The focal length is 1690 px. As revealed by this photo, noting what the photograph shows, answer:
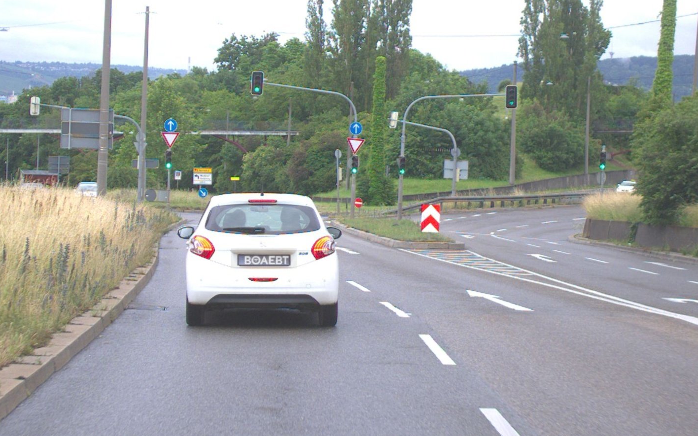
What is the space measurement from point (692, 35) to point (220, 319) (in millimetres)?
52988

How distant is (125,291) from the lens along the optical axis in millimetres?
22302

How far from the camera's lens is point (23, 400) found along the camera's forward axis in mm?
11202

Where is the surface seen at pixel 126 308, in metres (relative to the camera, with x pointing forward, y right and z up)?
(19.42, -2.56, -1.03)

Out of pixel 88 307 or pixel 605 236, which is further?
pixel 605 236

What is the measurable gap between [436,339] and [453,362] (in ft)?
7.52

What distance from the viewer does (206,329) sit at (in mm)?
17614

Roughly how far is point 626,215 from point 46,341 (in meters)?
53.4

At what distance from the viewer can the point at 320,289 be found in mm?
17443

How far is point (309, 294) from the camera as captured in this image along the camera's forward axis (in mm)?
17395

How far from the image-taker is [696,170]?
54008mm

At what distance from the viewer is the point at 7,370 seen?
12.2 metres

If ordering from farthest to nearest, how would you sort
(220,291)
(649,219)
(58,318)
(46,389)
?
(649,219)
(220,291)
(58,318)
(46,389)

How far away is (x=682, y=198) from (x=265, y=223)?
38875mm

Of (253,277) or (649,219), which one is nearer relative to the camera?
(253,277)

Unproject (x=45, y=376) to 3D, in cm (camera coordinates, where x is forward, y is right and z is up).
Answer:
(1237, -223, -116)

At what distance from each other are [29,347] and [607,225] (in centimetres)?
5761

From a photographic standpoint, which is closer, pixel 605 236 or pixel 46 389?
pixel 46 389

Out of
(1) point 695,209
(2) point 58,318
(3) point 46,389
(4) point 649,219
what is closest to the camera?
(3) point 46,389

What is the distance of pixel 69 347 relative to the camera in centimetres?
1463

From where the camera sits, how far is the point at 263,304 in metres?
17.4

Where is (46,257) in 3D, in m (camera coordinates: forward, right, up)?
(19.81, -3.57, -0.46)

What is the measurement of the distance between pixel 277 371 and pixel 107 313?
4314 mm
